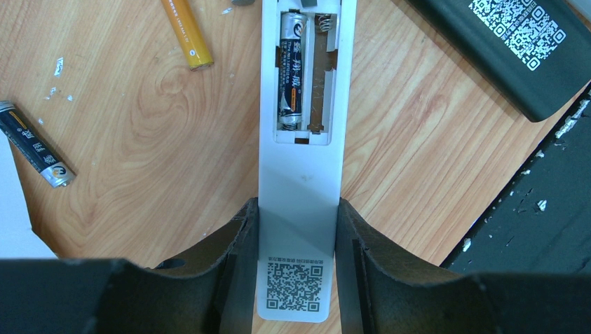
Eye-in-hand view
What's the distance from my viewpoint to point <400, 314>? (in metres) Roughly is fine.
0.05 m.

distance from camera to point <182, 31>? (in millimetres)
126 mm.

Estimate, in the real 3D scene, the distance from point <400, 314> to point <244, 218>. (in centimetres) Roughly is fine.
7 cm.

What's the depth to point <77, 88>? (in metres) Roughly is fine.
0.14 m.

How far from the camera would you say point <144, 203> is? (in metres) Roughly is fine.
0.15 m.

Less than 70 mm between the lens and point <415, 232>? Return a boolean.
False

